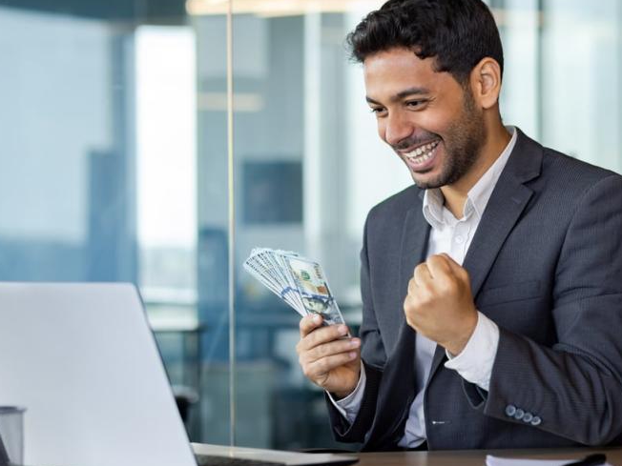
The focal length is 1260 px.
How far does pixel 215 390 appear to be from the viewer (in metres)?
4.72

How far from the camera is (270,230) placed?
15.6ft

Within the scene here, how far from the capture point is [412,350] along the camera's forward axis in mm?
2398

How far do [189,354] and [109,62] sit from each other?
1.13 metres

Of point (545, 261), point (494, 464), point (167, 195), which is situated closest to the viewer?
point (494, 464)

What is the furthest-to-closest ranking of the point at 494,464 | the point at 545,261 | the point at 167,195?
the point at 167,195
the point at 545,261
the point at 494,464

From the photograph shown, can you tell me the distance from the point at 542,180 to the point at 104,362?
3.44ft

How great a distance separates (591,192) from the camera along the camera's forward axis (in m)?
2.27

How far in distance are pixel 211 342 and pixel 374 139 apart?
3.26ft

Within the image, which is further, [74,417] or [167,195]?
[167,195]

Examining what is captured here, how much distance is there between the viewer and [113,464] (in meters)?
1.74

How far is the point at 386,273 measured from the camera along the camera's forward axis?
8.53 feet

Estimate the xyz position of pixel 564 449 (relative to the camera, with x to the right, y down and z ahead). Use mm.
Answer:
(404, 345, 2000)

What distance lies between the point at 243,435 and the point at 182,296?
574 mm

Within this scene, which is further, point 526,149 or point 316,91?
point 316,91

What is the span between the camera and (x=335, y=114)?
15.7 feet

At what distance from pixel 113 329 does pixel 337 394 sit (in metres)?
0.81

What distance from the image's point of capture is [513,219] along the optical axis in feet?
7.63

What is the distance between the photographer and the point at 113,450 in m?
1.73

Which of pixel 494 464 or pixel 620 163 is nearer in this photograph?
pixel 494 464

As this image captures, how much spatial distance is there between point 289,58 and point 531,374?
9.58 feet

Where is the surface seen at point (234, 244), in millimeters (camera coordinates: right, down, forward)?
(-286, 43, 4681)

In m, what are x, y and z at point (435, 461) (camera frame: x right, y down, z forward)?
(0.18, 0.34, 1.85)
